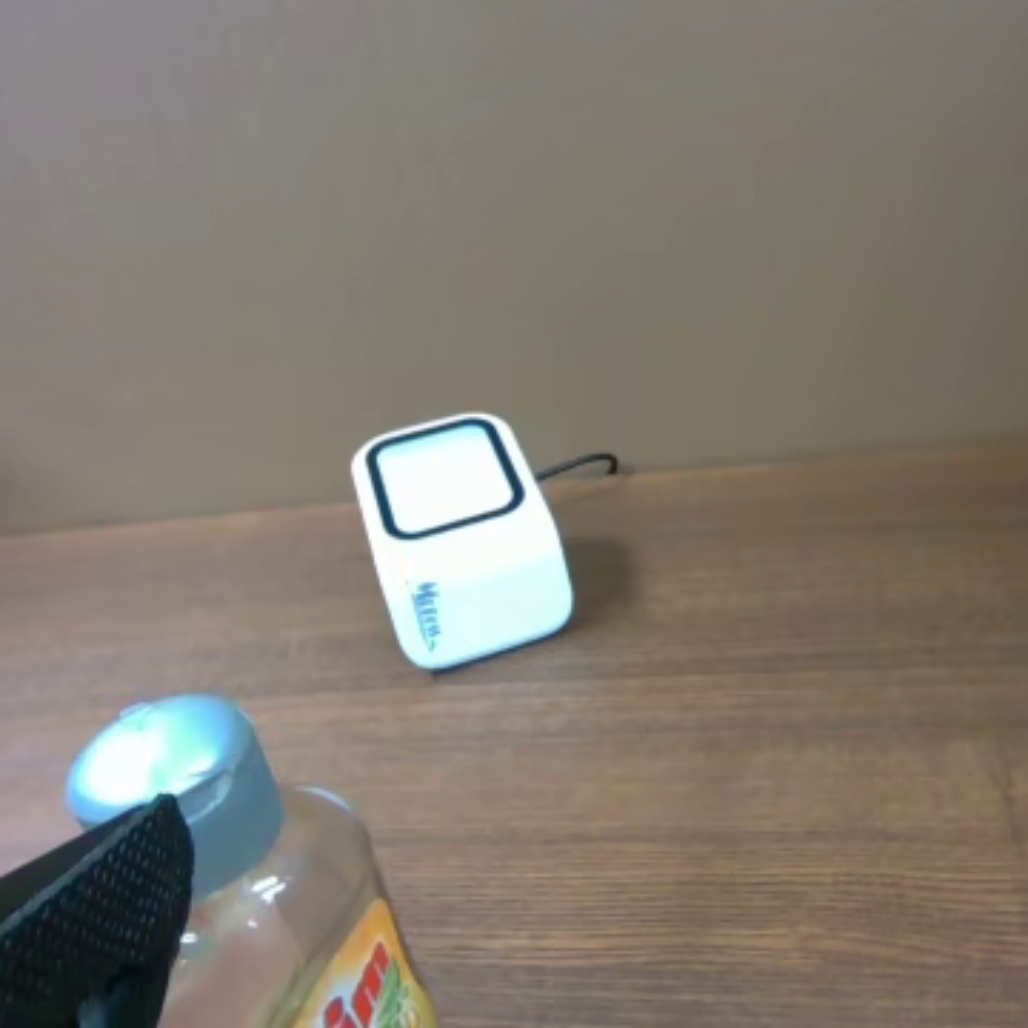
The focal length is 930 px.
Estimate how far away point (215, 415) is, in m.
0.653
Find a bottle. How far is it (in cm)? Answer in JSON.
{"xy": [292, 958], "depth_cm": 16.9}
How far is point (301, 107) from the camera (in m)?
0.549
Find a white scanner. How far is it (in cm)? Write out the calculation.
Pixel: (464, 538)
Edges: (374, 564), (546, 511)
Size in the image = sqrt((546 - 374)^2 + (564 - 511)^2) = 180 px
True size: about 8.8 cm
Distance = focal length * true size / size in the image = 930 * 8.8 / 180 = 45.5 cm
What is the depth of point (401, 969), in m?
0.199
